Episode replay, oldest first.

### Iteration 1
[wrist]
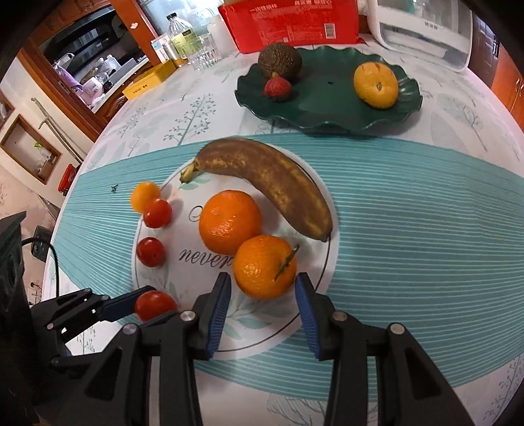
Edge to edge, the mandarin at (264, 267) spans 0.04 m.

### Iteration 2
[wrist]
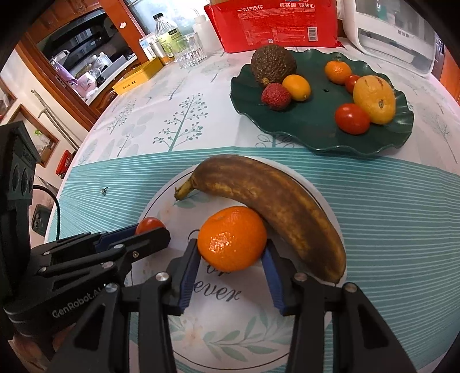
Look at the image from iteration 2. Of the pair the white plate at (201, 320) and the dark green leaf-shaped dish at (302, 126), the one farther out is the dark green leaf-shaped dish.
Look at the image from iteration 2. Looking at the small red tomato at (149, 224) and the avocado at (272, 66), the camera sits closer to the small red tomato.
